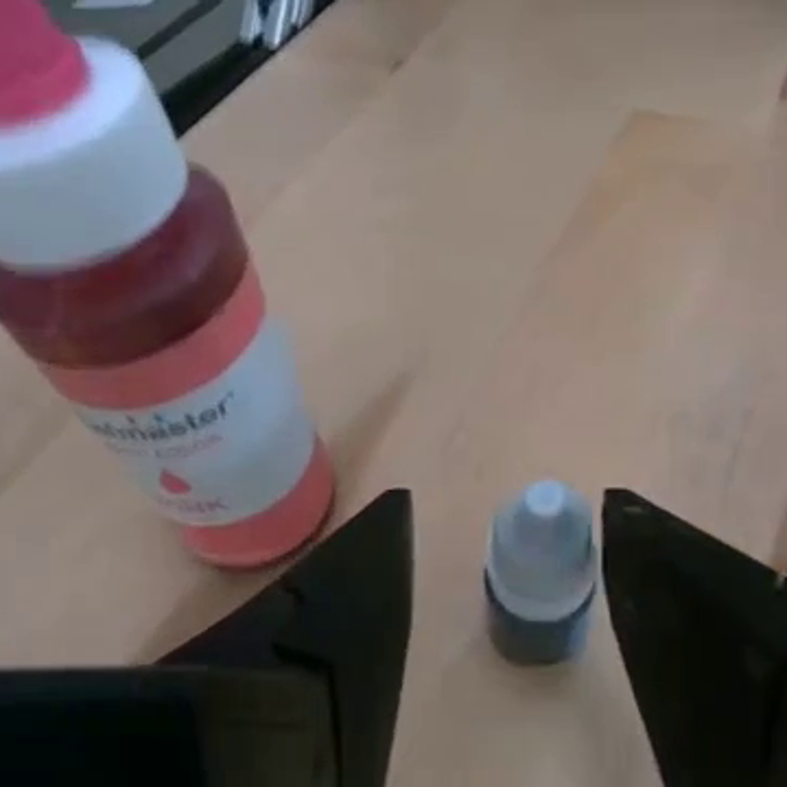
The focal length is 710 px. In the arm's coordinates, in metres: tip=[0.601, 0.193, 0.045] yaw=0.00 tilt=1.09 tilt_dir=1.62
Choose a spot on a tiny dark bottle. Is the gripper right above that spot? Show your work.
Tiny dark bottle: pixel (538, 573)
Where the gripper would land: (514, 514)
Gap right in the picture ≈ 0.003 m
Gap up in the picture ≈ -0.010 m
Picture right, in the arm's axes = (cos(yaw), sin(yaw)) = (cos(0.00), sin(0.00)) = (1.000, 0.000)
Picture up, in the arm's axes = (-sin(yaw), cos(yaw)) = (0.000, 1.000)
Move = gap right × picture right + gap up × picture up = 0.003 × (1.000, 0.000) + (-0.010) × (0.000, 1.000) = (0.003, -0.010) m
New position = tip + move = (0.601, 0.193) + (0.003, -0.010) = (0.604, 0.183) m
Length of the move = √(0.003² + (-0.010)²) = 0.010 m
Lined up (within 0.02 m)? 0.010 < 0.02, so yes
